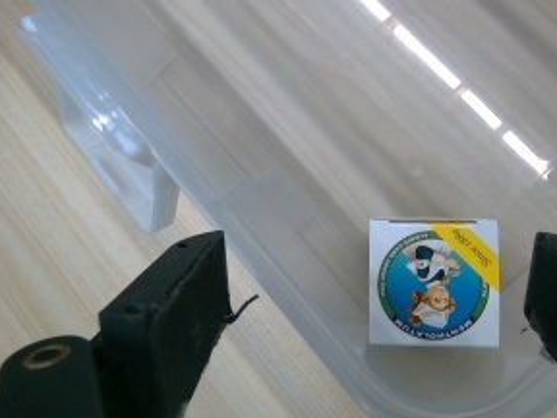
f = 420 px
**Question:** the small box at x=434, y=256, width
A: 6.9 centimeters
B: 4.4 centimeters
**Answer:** B

